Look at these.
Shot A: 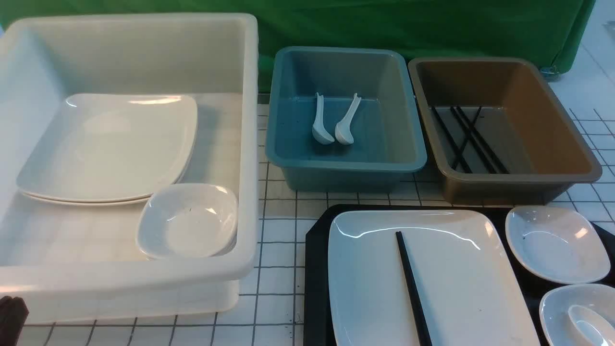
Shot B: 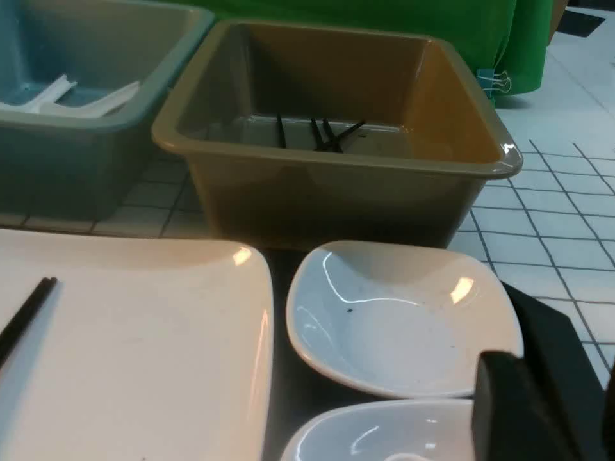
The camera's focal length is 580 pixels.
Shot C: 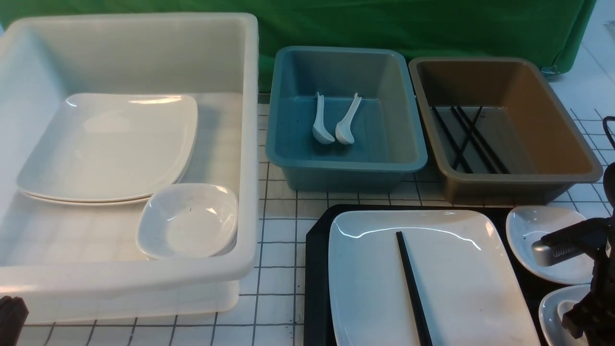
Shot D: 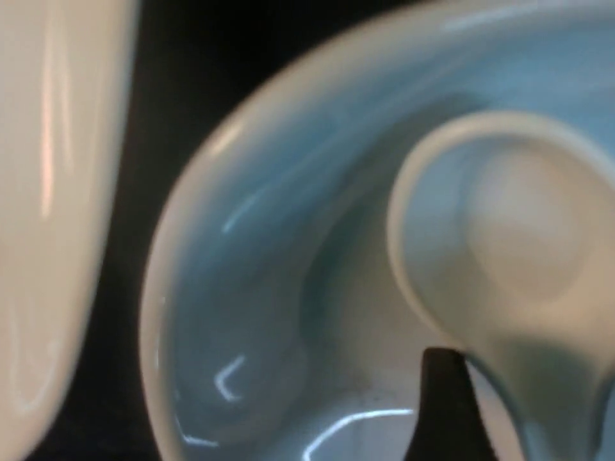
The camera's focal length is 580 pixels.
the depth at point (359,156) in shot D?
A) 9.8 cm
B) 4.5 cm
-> A
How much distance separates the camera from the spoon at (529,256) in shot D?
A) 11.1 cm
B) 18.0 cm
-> A
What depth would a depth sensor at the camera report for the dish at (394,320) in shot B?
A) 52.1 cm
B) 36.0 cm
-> B
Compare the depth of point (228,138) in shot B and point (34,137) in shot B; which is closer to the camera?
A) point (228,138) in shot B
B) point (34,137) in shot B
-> B
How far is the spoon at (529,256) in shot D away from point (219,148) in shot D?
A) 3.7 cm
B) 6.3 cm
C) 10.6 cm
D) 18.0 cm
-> B
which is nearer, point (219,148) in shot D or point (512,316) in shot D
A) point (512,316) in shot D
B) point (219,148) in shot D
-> B
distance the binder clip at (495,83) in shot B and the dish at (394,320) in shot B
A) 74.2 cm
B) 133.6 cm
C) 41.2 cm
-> C
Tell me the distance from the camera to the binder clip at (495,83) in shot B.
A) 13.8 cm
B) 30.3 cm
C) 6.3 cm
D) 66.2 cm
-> D
